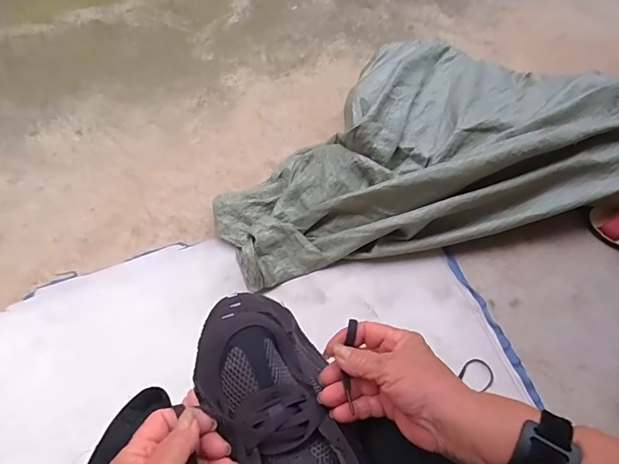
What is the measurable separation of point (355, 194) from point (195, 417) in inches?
24.08

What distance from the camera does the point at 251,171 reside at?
3.520 feet

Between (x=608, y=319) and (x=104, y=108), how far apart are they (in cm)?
138.8

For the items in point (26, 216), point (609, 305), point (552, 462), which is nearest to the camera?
point (552, 462)

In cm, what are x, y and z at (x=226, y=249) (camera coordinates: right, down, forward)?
(-17.9, 3.8, 93.1)

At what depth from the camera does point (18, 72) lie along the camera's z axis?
4.354 ft

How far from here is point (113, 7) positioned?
151.6cm

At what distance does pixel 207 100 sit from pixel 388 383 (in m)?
1.100

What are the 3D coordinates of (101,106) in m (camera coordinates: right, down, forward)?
(-0.580, -0.353, 1.227)

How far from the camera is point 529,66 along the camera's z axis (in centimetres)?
130.0

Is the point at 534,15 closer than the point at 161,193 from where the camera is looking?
No

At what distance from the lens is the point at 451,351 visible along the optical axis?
802 mm

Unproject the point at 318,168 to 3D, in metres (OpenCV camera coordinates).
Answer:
(0.021, -0.139, 0.921)

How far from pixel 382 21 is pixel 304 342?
1.287 metres

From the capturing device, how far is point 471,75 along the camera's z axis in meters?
1.010

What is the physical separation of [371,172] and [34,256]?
0.757m

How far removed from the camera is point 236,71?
129.8 centimetres

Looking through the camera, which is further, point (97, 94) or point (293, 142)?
point (97, 94)

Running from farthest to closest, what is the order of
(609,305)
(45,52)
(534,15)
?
(45,52)
(534,15)
(609,305)

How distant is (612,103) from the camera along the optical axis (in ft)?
3.070

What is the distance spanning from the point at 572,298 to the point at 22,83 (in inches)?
62.66

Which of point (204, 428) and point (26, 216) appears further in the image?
point (26, 216)

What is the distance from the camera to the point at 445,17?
4.565 ft
